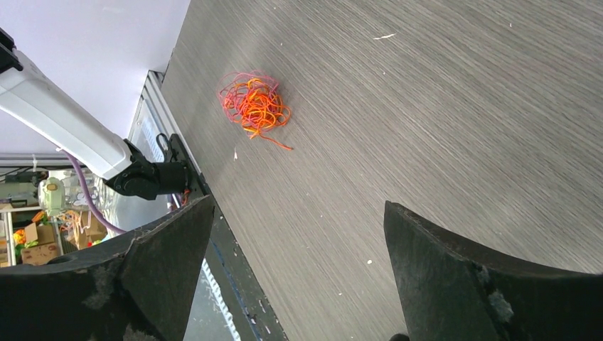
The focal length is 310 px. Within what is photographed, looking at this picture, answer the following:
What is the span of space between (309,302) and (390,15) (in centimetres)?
35.4

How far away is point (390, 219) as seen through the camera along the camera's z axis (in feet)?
0.45

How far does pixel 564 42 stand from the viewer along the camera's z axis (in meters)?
0.22

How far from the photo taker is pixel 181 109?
63.3cm

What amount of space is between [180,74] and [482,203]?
59.9 centimetres

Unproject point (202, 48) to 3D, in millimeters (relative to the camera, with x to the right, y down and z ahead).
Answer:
(-189, -230, 572)

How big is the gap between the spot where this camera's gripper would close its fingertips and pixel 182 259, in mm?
57

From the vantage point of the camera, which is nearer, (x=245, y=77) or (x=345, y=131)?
(x=345, y=131)

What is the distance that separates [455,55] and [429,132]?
0.234 feet

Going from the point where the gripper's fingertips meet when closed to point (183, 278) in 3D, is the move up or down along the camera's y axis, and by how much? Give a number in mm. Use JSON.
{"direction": "down", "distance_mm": 23}

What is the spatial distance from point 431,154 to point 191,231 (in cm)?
23.9

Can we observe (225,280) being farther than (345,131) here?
Yes

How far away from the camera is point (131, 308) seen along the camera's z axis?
8.0cm

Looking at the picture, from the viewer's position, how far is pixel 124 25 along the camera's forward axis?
25.16 inches

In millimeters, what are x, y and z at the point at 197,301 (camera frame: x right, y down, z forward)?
(-209, 256, 602)

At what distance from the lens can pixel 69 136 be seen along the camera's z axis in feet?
1.35

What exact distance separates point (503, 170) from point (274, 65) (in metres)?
0.32

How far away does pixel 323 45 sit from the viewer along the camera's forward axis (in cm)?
37.4

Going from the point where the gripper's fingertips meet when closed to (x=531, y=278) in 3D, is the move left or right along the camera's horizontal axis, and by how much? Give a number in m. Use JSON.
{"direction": "right", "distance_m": 0.044}

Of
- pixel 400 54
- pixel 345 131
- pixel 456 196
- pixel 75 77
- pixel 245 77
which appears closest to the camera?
pixel 456 196

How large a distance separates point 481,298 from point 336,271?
0.32 m

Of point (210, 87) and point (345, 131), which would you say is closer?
point (345, 131)

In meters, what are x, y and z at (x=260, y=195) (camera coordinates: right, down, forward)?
(-0.065, 0.035, 0.466)

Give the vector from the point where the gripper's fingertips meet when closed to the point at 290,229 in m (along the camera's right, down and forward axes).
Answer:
(-0.015, 0.063, 0.273)

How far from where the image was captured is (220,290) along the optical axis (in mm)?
545

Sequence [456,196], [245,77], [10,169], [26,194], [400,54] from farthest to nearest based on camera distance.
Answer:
[26,194]
[10,169]
[245,77]
[400,54]
[456,196]

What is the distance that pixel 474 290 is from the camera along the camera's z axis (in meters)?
0.07
